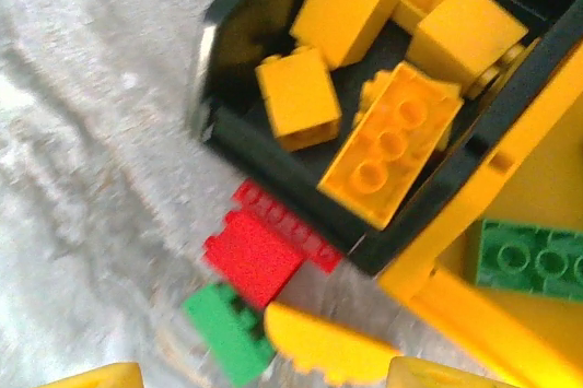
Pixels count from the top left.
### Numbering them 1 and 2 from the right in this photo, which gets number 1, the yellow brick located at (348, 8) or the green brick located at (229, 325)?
The yellow brick

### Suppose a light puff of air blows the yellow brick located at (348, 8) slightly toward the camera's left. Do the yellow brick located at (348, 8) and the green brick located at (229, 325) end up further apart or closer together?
Closer together

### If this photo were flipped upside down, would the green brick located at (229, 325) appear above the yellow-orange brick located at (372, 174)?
Yes

